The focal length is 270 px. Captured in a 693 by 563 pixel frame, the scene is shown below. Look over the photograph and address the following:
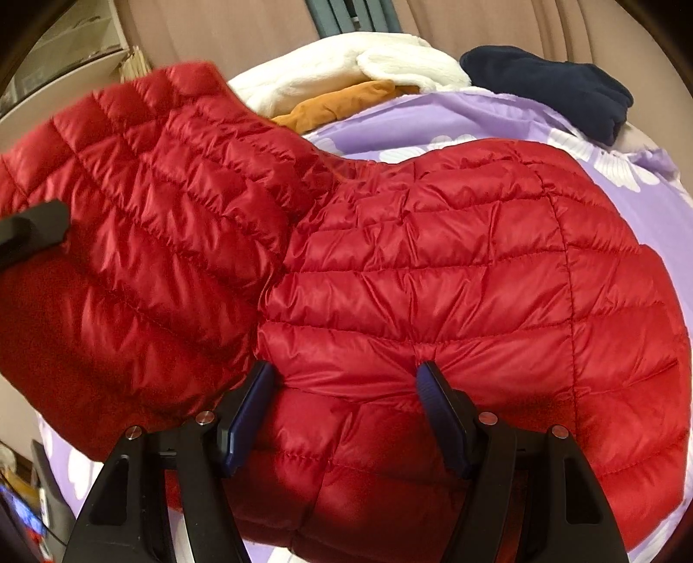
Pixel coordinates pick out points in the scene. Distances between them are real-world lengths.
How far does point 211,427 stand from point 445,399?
0.07 meters

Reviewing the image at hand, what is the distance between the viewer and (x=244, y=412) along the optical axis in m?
0.08

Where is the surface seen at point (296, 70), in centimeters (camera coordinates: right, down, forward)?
(-8.8, -40.4, 34.1)

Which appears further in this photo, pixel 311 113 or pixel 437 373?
pixel 311 113

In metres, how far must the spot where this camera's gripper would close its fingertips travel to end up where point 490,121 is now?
0.39

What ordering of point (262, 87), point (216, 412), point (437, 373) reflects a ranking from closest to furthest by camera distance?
point (216, 412), point (437, 373), point (262, 87)

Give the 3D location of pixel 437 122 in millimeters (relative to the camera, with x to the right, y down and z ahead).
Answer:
(137, -260, 318)

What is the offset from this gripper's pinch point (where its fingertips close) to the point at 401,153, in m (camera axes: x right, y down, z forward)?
(0.080, -0.246, 0.214)

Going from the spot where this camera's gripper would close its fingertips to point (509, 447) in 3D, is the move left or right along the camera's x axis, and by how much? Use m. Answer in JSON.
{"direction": "right", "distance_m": 0.045}

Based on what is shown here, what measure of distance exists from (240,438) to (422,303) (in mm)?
85

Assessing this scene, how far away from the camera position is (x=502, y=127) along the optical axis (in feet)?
0.93

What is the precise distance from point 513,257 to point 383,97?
1.228 feet

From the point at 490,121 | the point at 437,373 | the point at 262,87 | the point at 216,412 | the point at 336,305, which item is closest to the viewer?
the point at 216,412

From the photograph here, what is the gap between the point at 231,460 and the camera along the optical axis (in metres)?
0.06

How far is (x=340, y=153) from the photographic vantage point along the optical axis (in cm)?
38.8

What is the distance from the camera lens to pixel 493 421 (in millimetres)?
66

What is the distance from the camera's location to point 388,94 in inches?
12.77

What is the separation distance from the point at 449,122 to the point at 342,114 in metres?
0.17

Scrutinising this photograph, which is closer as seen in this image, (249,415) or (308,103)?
(249,415)

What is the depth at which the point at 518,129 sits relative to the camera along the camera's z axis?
274mm

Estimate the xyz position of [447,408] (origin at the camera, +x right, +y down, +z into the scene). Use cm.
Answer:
(3.3, 3.6, 7.7)

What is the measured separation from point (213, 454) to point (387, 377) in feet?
0.24

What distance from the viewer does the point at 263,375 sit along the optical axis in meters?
0.10

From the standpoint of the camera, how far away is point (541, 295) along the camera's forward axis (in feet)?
0.28

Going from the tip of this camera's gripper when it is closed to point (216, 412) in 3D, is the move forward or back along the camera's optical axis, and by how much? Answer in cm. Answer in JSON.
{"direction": "back", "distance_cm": 5.8}

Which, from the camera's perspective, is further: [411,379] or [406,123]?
[406,123]

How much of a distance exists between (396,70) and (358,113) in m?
0.11
